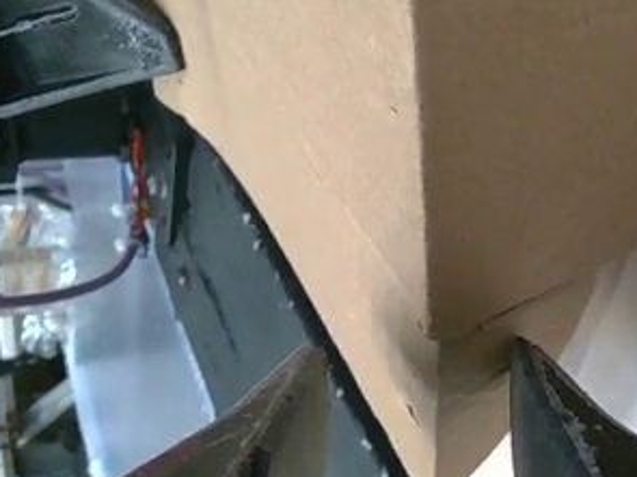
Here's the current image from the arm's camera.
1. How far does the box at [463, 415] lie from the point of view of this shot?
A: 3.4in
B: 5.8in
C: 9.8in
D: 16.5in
B
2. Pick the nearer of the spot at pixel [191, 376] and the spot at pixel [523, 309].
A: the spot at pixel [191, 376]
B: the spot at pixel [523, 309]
B
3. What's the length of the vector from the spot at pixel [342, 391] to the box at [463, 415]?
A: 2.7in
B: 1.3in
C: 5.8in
C
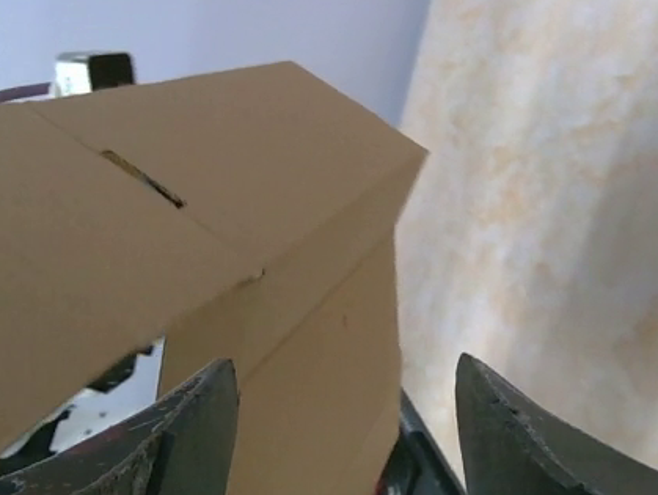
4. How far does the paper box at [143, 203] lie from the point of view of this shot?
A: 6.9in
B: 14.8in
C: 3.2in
A
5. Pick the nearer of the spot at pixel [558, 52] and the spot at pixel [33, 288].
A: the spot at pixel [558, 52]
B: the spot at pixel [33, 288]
B
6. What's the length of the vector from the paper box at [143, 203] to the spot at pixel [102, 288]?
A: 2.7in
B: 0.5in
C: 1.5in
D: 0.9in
C
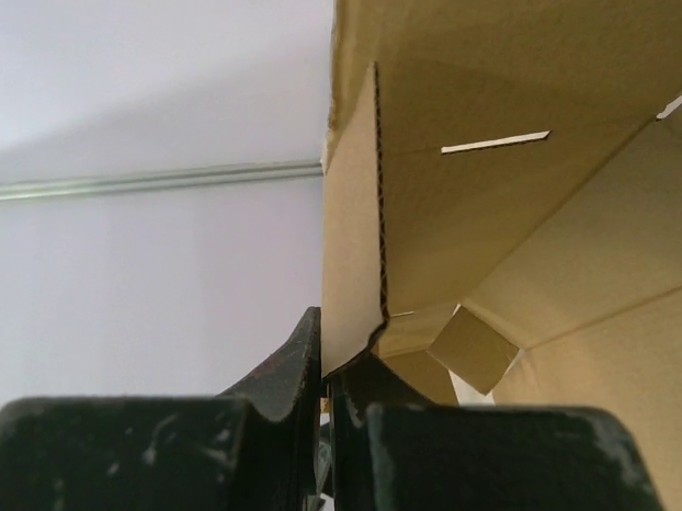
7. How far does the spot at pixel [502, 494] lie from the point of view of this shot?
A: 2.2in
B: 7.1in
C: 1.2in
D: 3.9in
C
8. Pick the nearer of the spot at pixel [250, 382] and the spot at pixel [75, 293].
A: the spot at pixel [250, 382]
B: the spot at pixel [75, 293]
A
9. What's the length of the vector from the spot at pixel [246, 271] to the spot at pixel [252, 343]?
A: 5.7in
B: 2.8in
A
